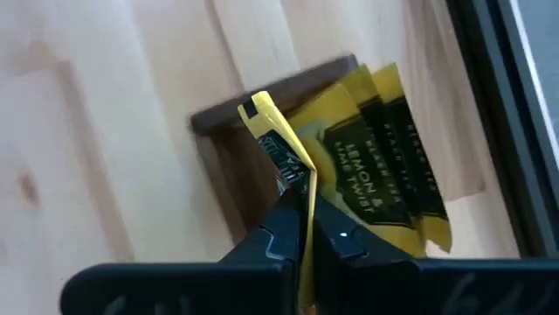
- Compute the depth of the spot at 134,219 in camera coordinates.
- about 17 cm
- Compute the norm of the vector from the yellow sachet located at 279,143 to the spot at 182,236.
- about 11 cm
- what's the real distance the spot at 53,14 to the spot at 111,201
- about 12 cm
